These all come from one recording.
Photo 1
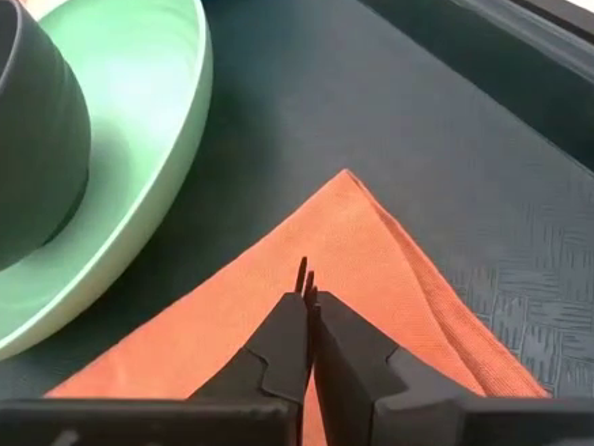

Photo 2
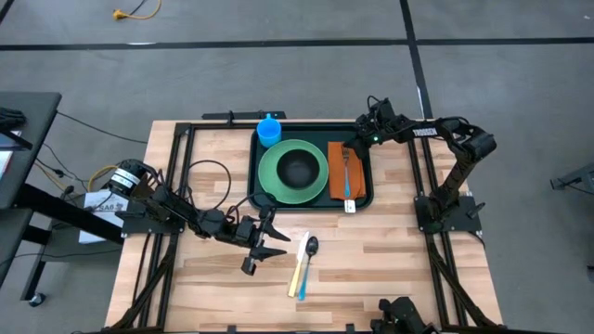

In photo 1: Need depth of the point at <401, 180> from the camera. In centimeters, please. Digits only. 16.9
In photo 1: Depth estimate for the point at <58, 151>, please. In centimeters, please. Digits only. 18.4
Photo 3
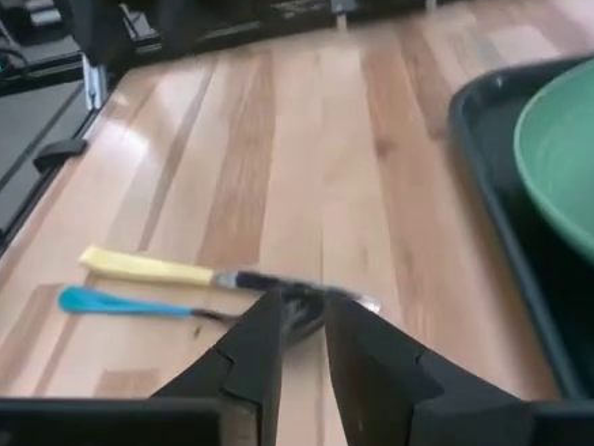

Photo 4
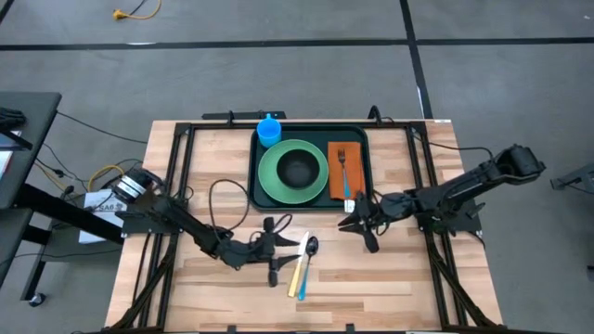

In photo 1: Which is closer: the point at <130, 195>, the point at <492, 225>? point at <492, 225>
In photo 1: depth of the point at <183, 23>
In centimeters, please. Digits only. 24.2
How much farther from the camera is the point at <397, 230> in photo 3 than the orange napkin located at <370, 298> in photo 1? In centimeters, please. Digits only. 16.0
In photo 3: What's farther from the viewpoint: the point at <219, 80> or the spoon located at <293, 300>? point at <219, 80>
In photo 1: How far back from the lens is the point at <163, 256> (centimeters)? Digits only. 20.1
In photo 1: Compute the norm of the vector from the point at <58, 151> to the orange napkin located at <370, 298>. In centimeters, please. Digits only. 14.6
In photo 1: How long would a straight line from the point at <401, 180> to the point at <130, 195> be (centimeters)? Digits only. 13.6
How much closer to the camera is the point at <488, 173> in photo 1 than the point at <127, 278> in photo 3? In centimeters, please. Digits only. 15.1
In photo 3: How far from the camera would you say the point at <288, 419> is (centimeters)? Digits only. 21.6
